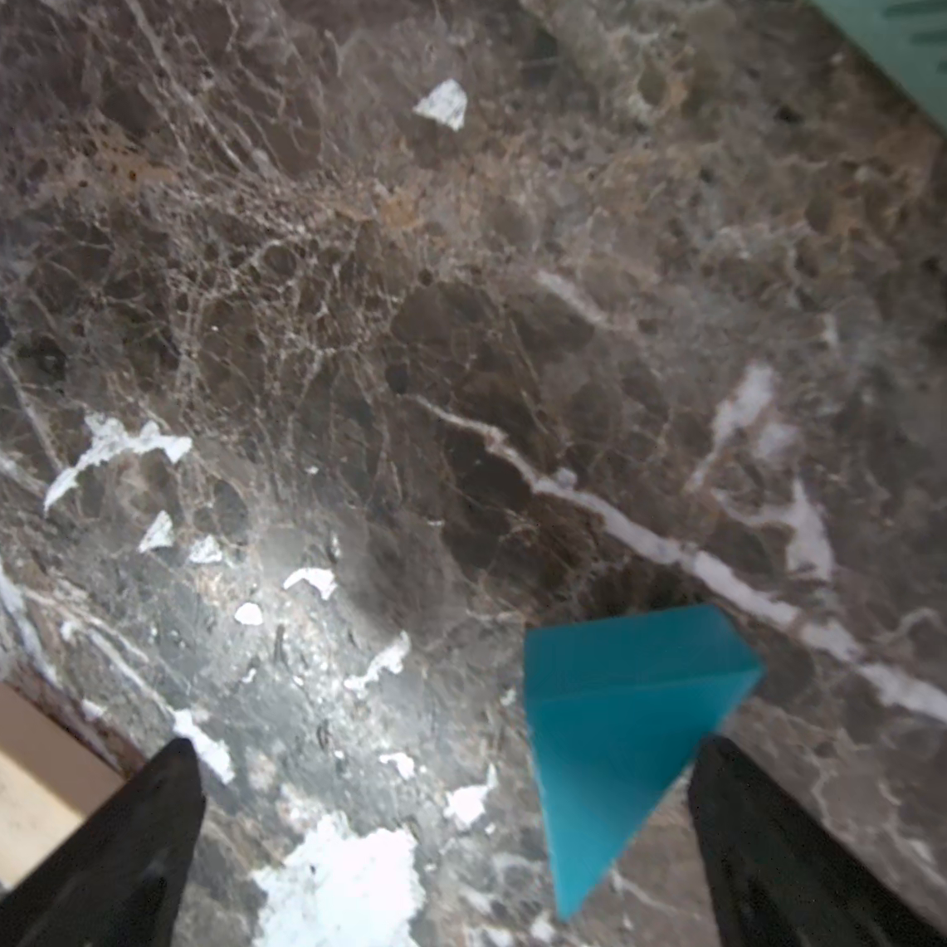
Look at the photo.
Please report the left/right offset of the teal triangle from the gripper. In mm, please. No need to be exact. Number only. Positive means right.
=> 32
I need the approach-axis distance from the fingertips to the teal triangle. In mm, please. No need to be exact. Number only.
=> 6
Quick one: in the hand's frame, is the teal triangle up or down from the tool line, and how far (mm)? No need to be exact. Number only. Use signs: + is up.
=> 13
